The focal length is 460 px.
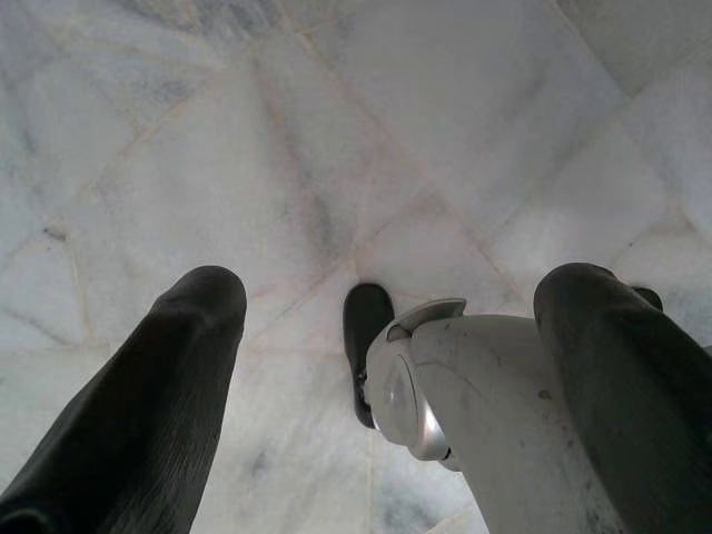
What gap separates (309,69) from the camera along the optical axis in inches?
23.04

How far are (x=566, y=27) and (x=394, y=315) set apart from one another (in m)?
0.444

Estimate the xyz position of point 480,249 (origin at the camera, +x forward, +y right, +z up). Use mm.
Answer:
(606, 160, 23)

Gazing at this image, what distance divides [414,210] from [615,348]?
53.5 cm

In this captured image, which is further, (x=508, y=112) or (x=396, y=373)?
(x=508, y=112)

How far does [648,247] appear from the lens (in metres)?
0.613

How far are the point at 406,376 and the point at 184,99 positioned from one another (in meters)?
0.490

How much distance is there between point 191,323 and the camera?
0.242 feet

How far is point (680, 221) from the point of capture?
0.613 metres

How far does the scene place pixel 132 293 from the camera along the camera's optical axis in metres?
0.596

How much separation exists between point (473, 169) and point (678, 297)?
1.093 feet

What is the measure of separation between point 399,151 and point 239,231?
0.235 meters

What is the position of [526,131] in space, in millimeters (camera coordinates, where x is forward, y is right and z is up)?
(600, 222, 180)

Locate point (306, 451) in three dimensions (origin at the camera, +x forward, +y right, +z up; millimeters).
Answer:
(609, -72, -248)

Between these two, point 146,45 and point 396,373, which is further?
point 146,45

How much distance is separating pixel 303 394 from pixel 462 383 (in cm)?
45.5

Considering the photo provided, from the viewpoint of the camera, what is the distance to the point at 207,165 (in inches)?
23.17

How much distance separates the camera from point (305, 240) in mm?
598

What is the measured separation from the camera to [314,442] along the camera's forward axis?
60.8cm

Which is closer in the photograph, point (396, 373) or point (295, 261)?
point (396, 373)

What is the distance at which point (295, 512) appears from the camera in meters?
0.613
